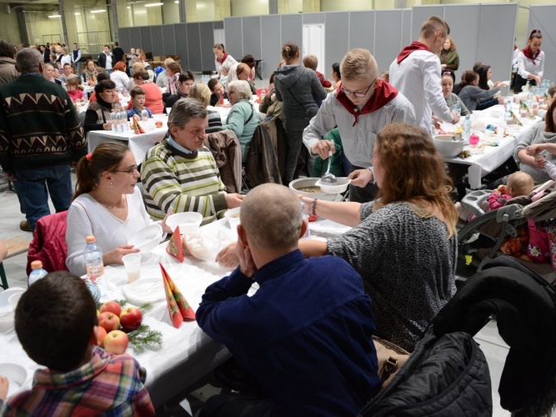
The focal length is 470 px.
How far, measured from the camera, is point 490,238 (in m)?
3.17

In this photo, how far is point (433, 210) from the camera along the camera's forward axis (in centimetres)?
164

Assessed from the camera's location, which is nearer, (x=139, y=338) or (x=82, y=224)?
(x=139, y=338)

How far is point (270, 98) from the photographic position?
5.76 metres

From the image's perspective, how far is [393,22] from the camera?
11.3 m

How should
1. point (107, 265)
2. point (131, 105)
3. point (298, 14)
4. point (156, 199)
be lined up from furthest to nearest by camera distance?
point (298, 14) > point (131, 105) > point (156, 199) > point (107, 265)

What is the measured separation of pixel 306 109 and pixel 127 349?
3935 mm

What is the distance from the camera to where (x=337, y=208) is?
2.31 m

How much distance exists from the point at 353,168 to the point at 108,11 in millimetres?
24499

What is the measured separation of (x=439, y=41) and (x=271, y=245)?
3227mm

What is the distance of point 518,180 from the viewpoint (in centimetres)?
297

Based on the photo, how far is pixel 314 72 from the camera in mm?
5155

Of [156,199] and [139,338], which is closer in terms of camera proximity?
[139,338]

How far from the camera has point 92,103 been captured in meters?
5.25

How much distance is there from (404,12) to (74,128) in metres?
9.48

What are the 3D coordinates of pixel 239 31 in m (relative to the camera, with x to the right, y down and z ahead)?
(-1.17, -5.42, 14.46)

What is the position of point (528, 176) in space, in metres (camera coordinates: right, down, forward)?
(1.59, -0.20, 2.95)

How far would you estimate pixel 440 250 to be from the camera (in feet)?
5.22

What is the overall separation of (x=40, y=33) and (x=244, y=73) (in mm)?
25133

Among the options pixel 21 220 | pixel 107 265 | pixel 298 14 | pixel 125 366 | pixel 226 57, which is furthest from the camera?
pixel 298 14

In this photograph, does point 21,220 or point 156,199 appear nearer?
point 156,199

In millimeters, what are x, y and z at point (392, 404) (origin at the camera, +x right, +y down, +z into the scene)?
(248, 423, 1014)

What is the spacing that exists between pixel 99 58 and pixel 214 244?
1501 centimetres
